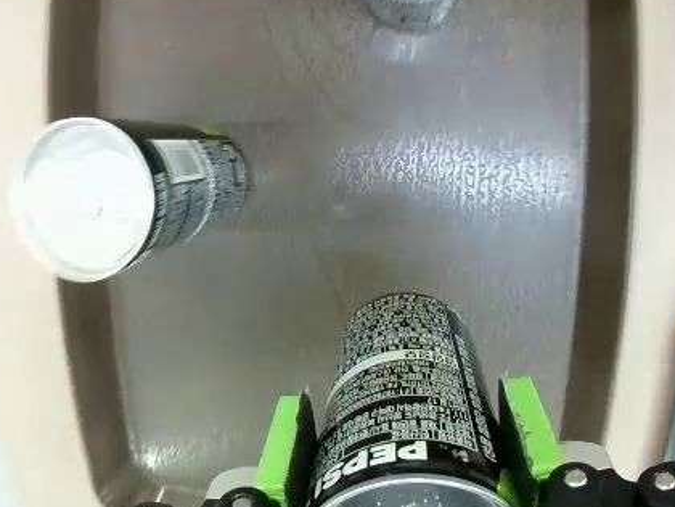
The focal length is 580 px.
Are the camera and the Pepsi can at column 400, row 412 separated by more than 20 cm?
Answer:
no
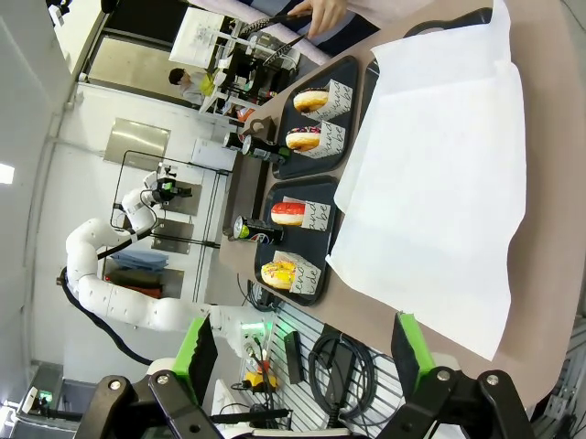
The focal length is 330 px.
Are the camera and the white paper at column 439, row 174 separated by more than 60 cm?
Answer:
no
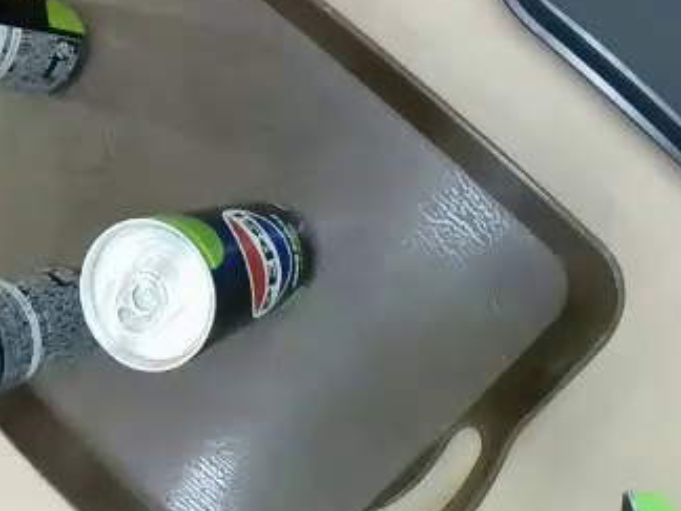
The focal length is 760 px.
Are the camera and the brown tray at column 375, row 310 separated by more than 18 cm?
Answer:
yes
